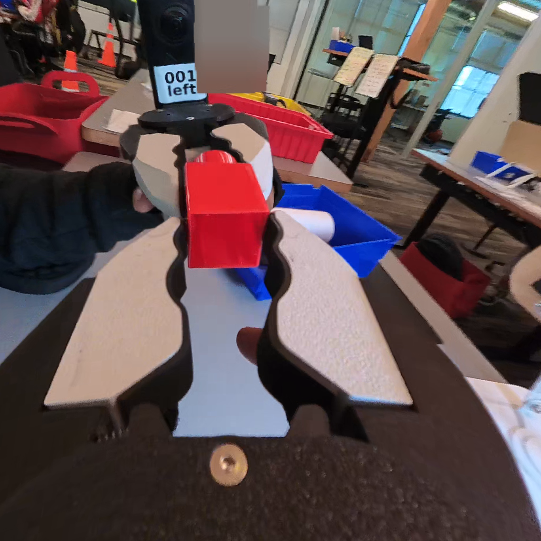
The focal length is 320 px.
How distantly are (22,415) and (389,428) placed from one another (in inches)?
2.67

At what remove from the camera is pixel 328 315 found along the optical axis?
8.5cm

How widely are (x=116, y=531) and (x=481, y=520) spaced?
5.2 centimetres

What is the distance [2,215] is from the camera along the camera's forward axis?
0.308 m

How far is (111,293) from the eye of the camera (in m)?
0.083

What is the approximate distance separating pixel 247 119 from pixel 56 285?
12.59 inches

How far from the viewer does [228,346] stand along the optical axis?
413 millimetres

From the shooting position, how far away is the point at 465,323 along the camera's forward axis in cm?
209.9

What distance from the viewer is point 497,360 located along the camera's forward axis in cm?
191.8

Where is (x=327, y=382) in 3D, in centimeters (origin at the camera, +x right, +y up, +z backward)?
(1.1, -2.2, -7.0)

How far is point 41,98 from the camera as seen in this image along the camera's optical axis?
0.914 m

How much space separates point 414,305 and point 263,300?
30.7cm

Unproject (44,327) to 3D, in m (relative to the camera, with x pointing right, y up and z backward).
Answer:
(-0.055, -0.014, -0.072)

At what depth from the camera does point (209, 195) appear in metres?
0.121

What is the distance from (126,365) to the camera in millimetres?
67

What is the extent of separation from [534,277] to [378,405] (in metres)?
0.477

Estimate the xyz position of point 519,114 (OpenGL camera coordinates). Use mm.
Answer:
(1310, 849, -1834)

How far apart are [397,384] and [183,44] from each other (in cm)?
24.3
